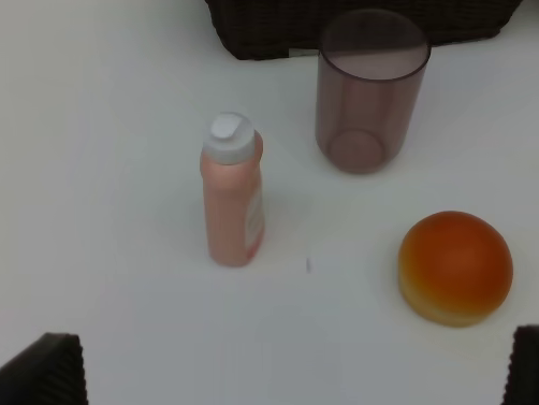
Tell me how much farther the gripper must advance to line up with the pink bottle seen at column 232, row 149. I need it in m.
Around 0.212 m forward.

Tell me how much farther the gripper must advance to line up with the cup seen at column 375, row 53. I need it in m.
Around 0.309 m forward.

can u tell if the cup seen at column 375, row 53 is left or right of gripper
Pretty sure it's right.

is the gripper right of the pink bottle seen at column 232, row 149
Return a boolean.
true

